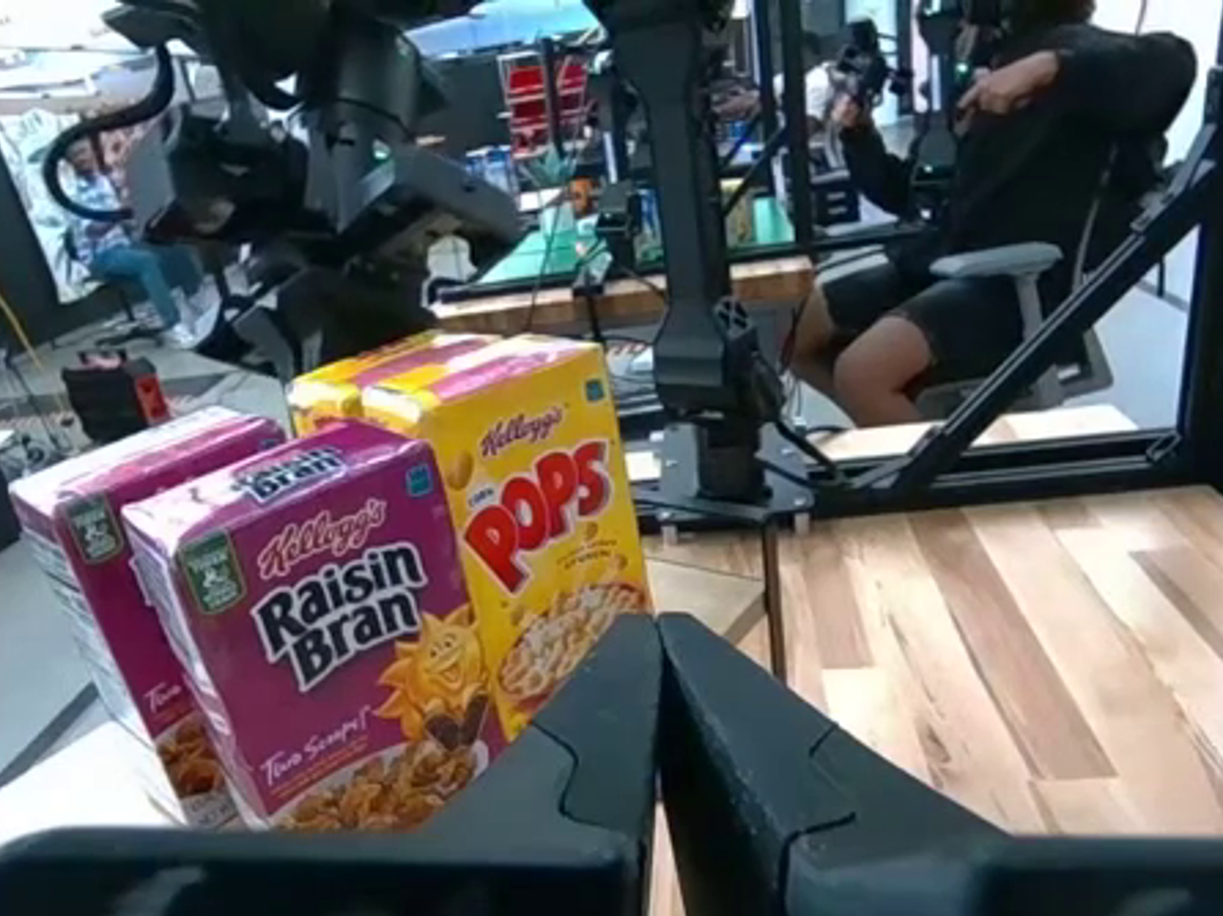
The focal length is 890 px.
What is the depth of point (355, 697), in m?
0.239
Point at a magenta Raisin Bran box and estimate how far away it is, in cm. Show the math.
Pixel: (297, 549)
Opposite edges: (197, 693), (463, 590)
Span in the image = √((463 - 197)² + (693 - 590)²) = 285 px
True span ≈ 7.4 cm
Depth = focal length × true span / span in the image = 890 × 7.4 / 285 = 23.1 cm
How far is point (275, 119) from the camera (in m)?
0.356
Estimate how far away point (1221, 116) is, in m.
0.586
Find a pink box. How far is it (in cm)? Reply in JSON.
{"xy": [72, 495], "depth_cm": 24.6}
